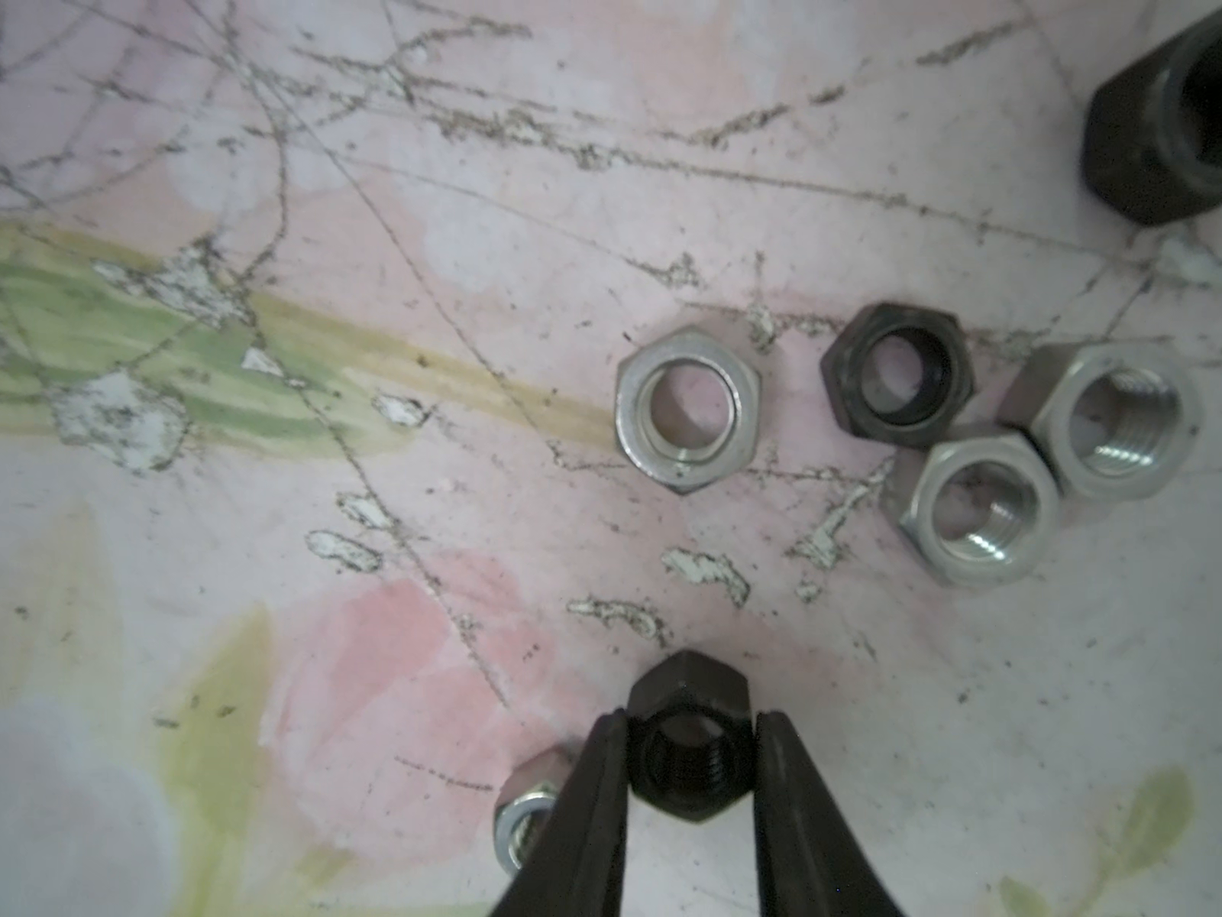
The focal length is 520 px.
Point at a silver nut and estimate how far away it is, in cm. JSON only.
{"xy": [1118, 460], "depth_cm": 8.6}
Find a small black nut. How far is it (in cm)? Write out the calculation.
Location: (680, 753)
Edges: (629, 738), (753, 734)
Size in pixels = √((753 − 629)² + (738 − 734)²) = 124 px
True size ≈ 2.2 cm
Depth = focal length × true size / size in pixels = 520 × 2.2 / 124 = 9.2 cm
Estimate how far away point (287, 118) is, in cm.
8.9
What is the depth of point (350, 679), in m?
0.10
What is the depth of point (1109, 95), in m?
0.08
